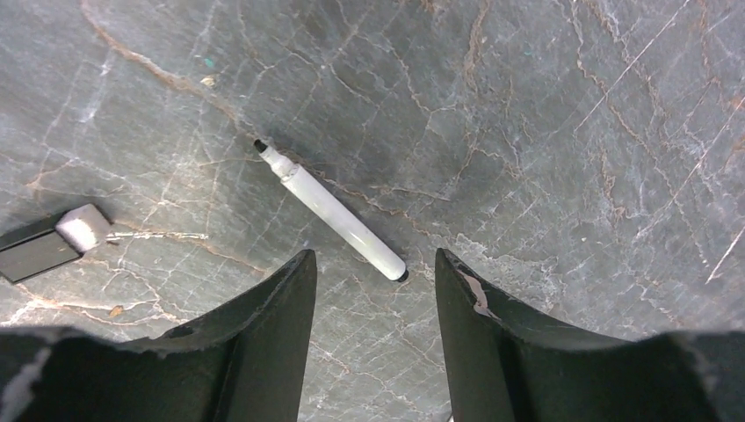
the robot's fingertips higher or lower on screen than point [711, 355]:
Higher
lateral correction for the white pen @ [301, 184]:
Left
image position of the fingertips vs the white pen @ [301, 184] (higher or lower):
Lower
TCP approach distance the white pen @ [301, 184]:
15 mm
